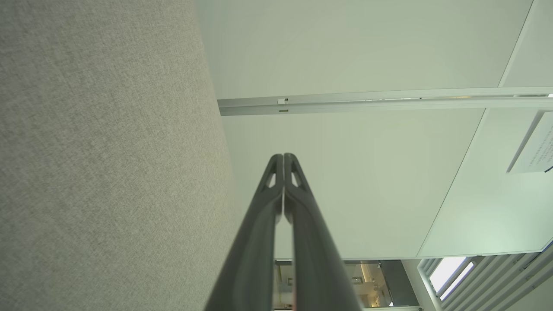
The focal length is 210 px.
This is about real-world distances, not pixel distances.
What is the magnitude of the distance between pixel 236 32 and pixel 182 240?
0.598 meters

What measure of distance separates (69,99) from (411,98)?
0.801m

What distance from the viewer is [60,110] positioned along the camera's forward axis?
128 millimetres

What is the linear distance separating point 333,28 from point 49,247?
711mm

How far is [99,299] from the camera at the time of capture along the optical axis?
0.154 metres

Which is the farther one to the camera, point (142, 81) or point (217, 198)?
point (217, 198)

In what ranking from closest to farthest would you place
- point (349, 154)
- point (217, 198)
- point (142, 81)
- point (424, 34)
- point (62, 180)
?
point (62, 180)
point (142, 81)
point (217, 198)
point (424, 34)
point (349, 154)

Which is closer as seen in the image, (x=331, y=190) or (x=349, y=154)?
(x=349, y=154)

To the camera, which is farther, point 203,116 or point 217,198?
point 217,198

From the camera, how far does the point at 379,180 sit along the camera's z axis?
0.872m

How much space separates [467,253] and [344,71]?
118.6cm

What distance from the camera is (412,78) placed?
65.6 cm

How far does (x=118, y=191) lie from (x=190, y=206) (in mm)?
121

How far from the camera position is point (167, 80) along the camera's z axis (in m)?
0.239

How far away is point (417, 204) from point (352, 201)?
0.930ft

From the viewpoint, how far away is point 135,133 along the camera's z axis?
0.624 ft

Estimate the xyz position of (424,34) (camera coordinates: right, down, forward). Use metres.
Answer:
(0.427, -0.329, 0.591)

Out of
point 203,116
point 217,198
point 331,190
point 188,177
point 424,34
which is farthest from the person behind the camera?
point 331,190

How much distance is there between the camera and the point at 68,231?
0.133 metres

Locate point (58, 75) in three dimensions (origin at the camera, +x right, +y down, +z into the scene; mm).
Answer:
(-140, -46, 127)

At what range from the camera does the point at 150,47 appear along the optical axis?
0.211 meters

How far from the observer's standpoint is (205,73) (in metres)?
0.346

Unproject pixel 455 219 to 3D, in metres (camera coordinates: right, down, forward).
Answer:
(0.828, 0.332, 0.940)
